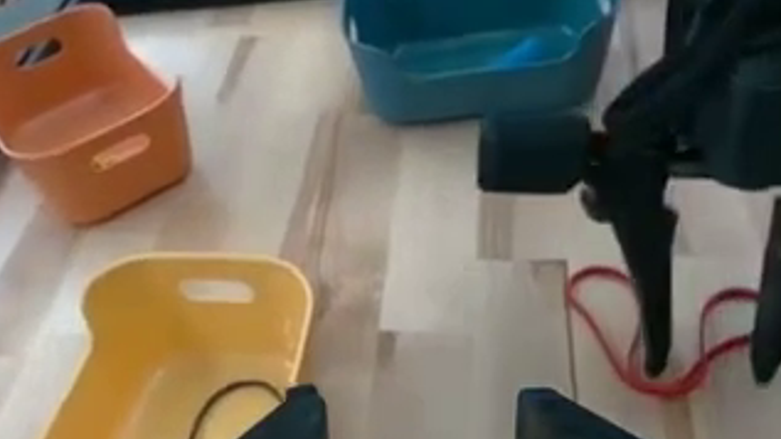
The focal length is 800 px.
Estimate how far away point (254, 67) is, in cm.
54.9
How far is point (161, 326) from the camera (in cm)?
35.9
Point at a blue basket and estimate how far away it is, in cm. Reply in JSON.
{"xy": [481, 20], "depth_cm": 51.4}
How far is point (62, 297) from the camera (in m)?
0.42
